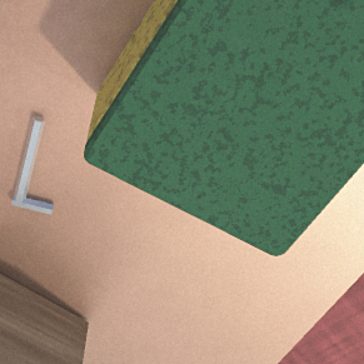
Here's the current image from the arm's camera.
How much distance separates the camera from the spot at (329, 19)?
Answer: 15.7 cm.
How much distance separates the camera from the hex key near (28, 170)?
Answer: 22.0 cm.
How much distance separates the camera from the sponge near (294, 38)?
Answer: 15.9 cm.
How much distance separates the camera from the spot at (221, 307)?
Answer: 25.7 cm.
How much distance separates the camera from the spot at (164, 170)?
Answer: 17.9 cm.
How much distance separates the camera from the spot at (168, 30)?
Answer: 15.8 cm.
